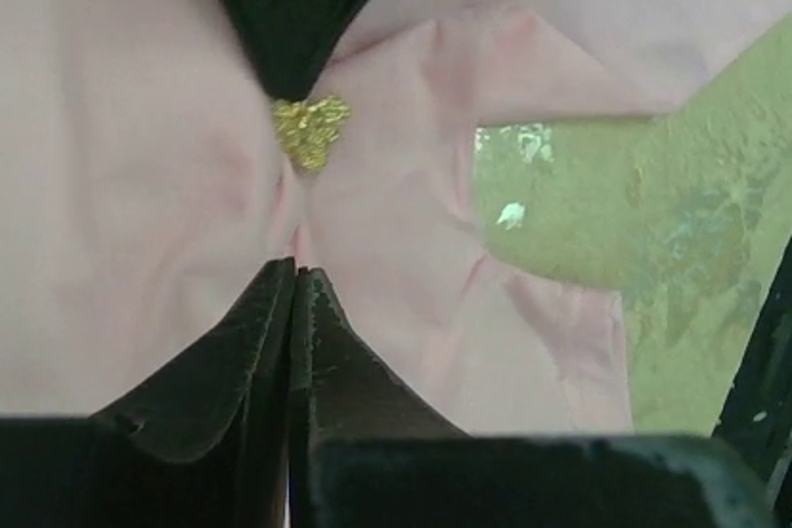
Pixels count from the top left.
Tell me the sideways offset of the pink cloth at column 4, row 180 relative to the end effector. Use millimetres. The side offset from the fingertips to the pink cloth works out to 99 millimetres to the left.
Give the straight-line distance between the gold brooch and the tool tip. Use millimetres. The distance from the fingertips to the gold brooch is 112 millimetres.
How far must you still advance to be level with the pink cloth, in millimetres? Depth-wise, along the approach, the pink cloth lies in front of the fingers by 75 millimetres.
